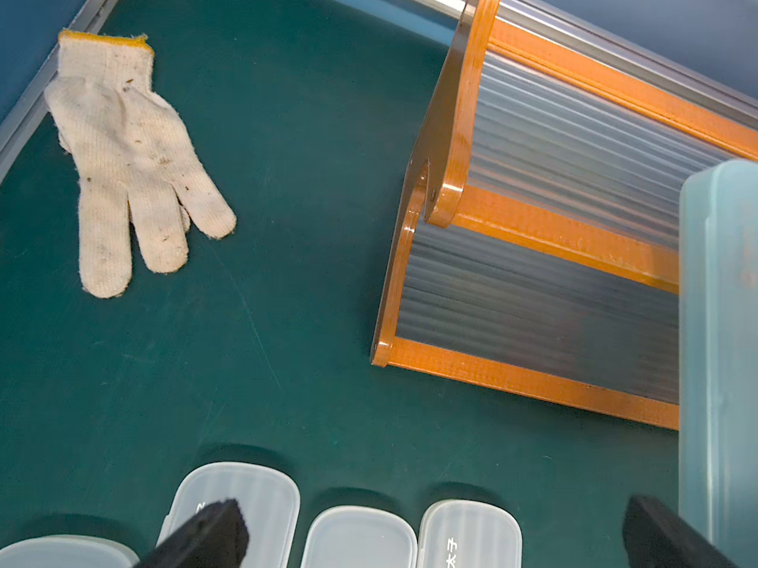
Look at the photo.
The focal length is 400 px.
What's the left-right, up-down, front-back correction to get the jaws on the white glove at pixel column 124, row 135?
left: 238 mm / up: 43 mm / forward: 256 mm
